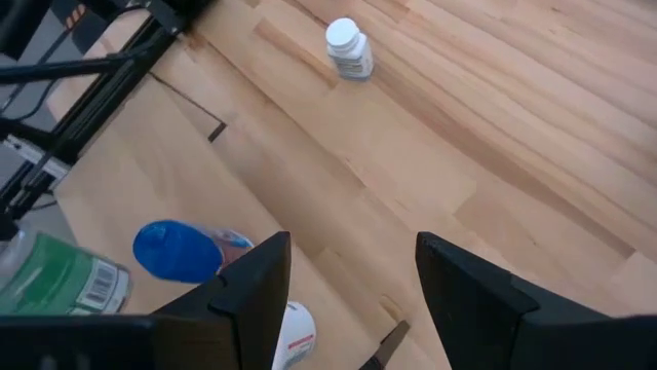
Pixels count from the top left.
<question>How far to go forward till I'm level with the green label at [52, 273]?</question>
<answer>96 millimeters.</answer>
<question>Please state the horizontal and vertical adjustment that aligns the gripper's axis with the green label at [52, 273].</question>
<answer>Left 199 millimeters; down 80 millimeters.</answer>
